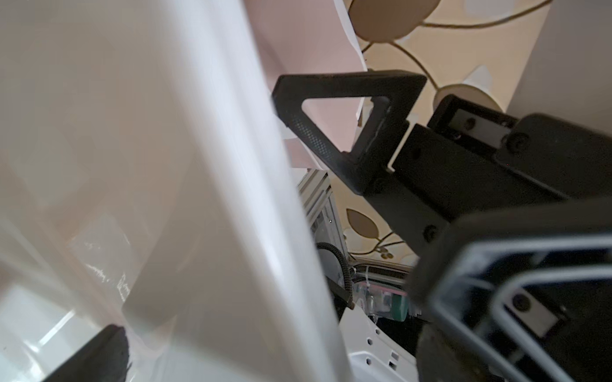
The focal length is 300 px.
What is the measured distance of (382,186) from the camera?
189 mm

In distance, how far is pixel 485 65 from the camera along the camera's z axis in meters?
0.423

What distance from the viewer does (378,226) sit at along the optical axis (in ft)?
2.192

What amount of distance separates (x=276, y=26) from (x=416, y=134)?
0.135m

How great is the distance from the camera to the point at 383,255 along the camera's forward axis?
0.707 meters

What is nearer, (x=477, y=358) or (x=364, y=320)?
(x=477, y=358)

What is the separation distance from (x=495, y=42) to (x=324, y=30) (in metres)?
0.257

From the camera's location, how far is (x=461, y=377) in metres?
0.080

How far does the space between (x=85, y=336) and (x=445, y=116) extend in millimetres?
331

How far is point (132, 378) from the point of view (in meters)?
0.222

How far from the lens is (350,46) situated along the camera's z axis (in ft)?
1.124

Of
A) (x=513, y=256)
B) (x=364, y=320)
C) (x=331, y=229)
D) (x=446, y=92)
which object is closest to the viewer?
(x=513, y=256)

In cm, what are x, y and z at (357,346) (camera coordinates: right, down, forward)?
(5.1, 15.1, 32.5)

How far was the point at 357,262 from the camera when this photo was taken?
0.758 metres

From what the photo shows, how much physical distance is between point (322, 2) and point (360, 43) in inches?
8.31

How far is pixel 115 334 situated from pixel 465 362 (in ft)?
0.321

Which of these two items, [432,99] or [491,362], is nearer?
[491,362]

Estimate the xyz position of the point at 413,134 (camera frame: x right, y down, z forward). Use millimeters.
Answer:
(63, -32, 183)

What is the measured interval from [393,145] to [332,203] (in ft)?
1.628

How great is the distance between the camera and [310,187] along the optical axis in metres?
0.585

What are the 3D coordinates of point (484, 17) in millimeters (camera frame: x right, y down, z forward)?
(225, -209, 393)

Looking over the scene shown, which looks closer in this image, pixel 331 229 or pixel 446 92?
pixel 446 92

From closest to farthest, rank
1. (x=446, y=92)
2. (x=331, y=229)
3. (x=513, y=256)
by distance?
(x=513, y=256), (x=446, y=92), (x=331, y=229)
